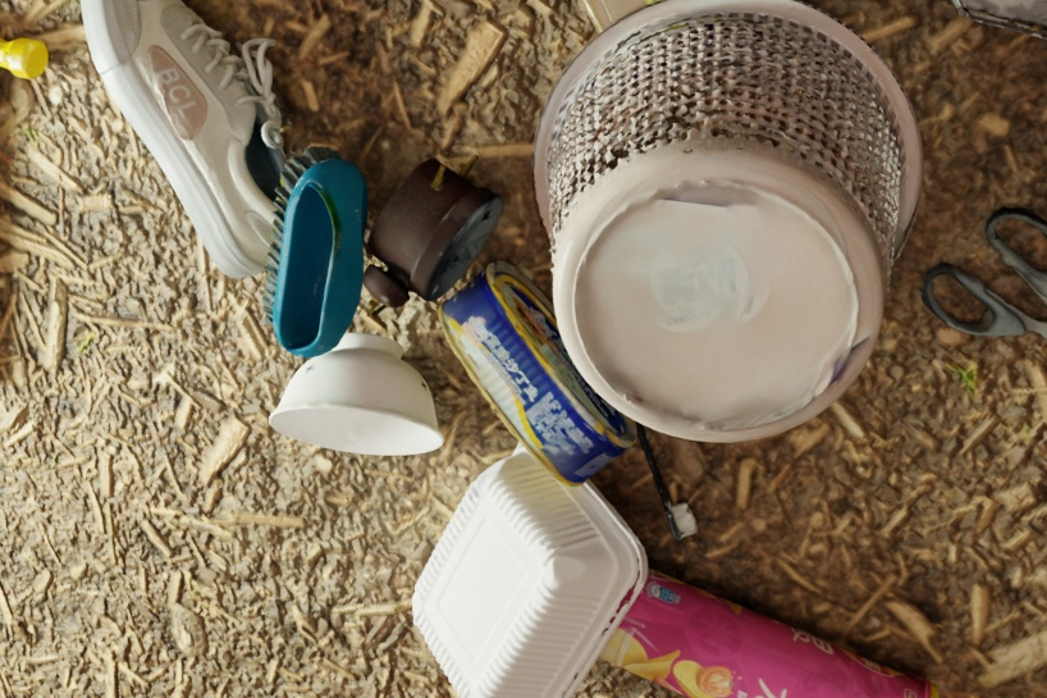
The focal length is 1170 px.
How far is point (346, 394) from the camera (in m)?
0.773
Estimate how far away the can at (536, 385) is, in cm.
75.5
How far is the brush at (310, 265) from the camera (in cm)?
74.4
